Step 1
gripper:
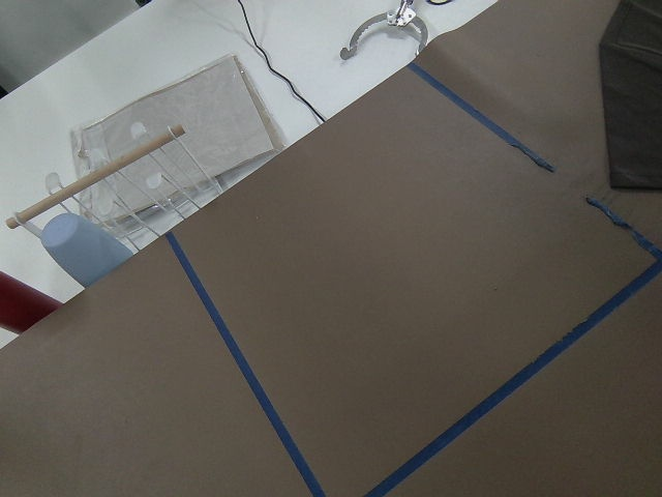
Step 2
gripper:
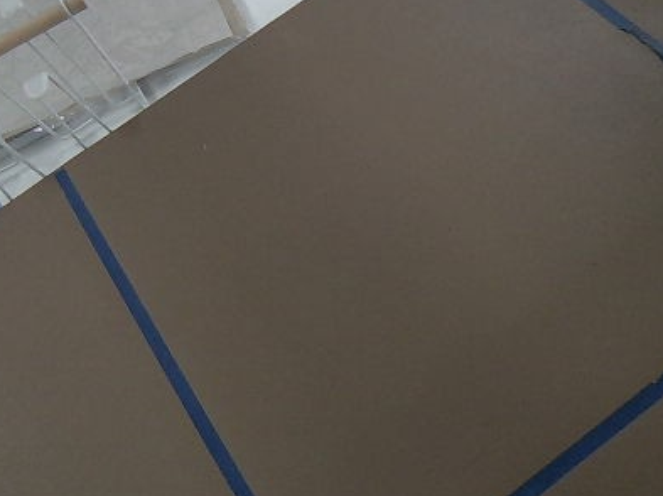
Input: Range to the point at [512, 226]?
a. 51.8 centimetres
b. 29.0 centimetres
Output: a.
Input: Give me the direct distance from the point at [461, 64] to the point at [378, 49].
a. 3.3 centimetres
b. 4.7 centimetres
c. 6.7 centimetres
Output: c.
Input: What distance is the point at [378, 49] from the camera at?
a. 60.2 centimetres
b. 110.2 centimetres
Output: a.
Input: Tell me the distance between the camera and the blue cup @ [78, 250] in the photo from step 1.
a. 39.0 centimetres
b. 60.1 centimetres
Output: b.
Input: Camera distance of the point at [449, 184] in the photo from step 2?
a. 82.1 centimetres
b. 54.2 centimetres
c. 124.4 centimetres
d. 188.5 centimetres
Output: b.
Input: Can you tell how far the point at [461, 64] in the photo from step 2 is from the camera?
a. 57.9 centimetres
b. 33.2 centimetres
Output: a.
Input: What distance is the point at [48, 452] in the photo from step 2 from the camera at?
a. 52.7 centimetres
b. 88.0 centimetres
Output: a.
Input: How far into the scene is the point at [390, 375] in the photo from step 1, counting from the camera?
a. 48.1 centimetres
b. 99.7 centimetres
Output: a.
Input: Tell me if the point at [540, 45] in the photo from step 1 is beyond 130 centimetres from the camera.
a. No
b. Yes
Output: a.
